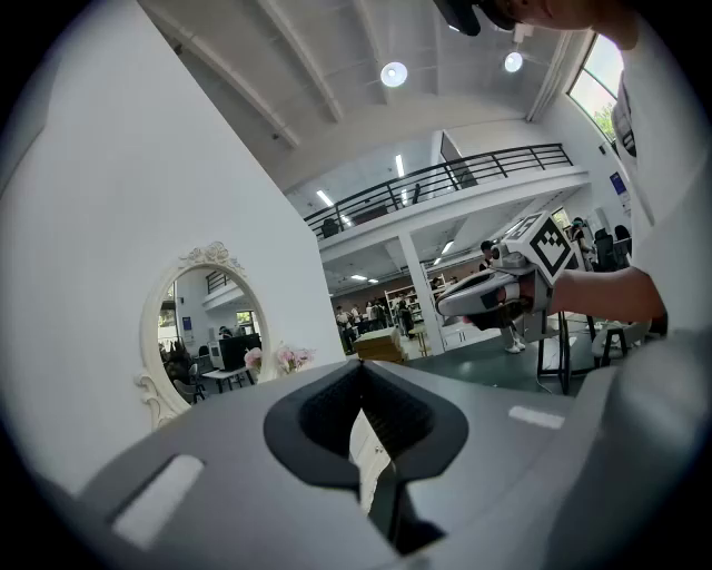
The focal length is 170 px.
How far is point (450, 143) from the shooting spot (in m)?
3.011

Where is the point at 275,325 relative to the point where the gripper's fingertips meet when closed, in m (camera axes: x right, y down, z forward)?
(-0.419, 0.158, 0.660)

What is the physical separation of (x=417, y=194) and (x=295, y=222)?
3.223 m

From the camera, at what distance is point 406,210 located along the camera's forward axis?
2832 millimetres

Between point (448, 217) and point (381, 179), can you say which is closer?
point (448, 217)

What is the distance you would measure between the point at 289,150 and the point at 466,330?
583.5cm

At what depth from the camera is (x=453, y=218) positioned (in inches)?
105.28

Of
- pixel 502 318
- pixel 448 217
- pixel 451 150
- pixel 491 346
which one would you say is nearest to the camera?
pixel 502 318

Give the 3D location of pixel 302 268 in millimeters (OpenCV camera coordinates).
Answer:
(-411, -104, 1188)

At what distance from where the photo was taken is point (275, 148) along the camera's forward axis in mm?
3233

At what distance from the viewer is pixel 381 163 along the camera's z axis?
12.944ft

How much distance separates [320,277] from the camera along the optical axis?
1.464 meters

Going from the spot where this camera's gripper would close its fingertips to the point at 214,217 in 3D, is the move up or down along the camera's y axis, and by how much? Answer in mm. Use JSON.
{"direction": "up", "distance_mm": 333}

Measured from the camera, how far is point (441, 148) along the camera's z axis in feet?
11.637

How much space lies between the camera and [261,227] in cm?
86.1

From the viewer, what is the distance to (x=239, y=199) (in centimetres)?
72.7

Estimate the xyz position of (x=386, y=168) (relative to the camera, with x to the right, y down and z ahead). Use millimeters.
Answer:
(786, -3194, 4130)

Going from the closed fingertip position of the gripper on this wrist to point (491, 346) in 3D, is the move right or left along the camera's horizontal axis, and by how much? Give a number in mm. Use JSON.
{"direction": "right", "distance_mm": 2154}

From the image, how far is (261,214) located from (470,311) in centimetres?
110.1

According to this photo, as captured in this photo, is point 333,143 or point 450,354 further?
point 333,143

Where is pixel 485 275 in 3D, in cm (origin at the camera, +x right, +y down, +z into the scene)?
(18.5, -1.1, 21.1)

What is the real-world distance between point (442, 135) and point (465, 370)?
5.038 meters

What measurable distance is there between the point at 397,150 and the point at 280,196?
13.310ft

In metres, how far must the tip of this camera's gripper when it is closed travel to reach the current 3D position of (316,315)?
1.147

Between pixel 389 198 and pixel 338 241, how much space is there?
140.4cm

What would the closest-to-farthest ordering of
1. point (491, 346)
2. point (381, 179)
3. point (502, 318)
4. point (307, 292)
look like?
1. point (502, 318)
2. point (307, 292)
3. point (491, 346)
4. point (381, 179)

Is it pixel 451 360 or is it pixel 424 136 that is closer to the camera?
pixel 451 360
